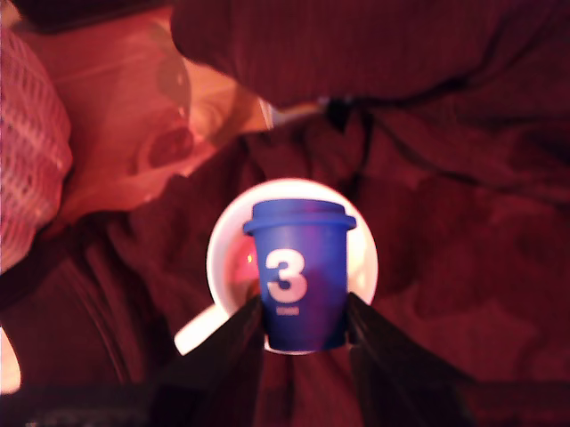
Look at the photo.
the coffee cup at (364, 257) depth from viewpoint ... 0.198 m
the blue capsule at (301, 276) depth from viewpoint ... 0.110 m
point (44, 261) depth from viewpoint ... 0.263 m
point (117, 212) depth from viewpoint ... 0.275 m
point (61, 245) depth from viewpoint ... 0.261 m
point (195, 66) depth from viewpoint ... 0.318 m
